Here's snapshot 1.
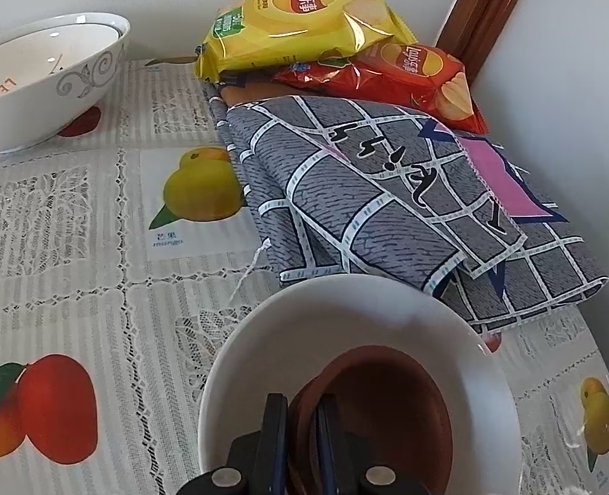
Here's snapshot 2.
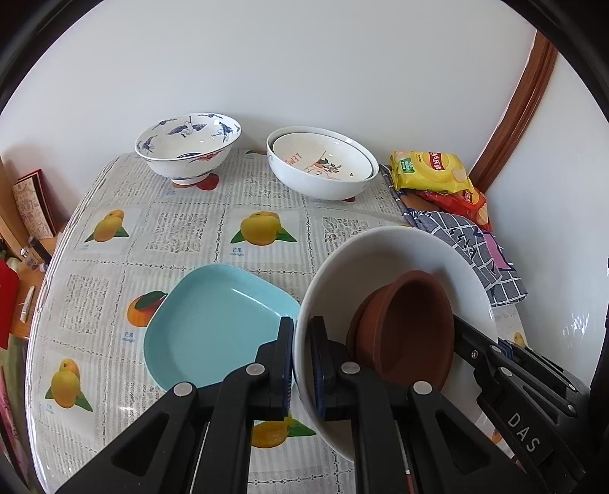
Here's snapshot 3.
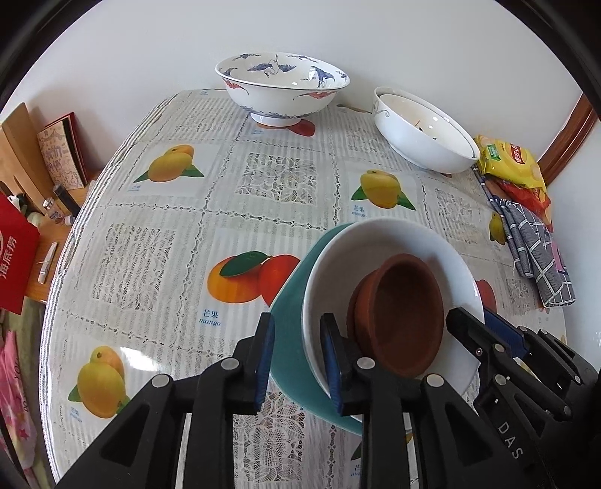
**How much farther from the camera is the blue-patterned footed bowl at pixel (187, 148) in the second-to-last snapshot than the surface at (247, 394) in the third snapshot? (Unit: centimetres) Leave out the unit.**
29.9

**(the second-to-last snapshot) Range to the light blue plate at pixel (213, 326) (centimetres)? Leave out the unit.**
22.3

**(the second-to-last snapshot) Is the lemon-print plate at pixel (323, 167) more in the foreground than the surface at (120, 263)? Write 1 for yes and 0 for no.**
0

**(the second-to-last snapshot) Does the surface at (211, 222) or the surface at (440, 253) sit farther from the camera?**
surface at (211, 222)

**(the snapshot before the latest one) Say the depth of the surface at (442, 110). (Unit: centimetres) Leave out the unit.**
39.3

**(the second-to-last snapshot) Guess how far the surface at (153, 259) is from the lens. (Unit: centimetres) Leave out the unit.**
25.8

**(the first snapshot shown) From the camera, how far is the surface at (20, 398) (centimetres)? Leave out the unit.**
12.6

